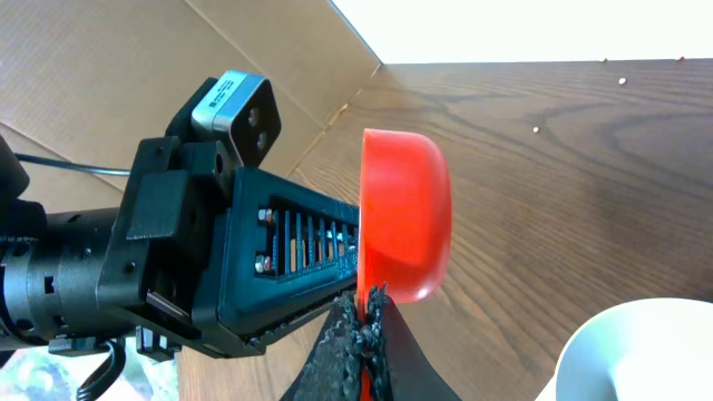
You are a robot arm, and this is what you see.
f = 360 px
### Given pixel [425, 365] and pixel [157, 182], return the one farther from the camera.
pixel [157, 182]

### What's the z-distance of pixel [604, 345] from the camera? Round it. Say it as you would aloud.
twenty-two centimetres

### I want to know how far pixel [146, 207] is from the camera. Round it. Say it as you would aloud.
eleven centimetres

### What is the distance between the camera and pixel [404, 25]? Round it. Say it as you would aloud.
sixty-eight centimetres

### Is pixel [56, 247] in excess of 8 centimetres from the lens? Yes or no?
yes

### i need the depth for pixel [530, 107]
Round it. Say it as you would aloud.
forty-seven centimetres

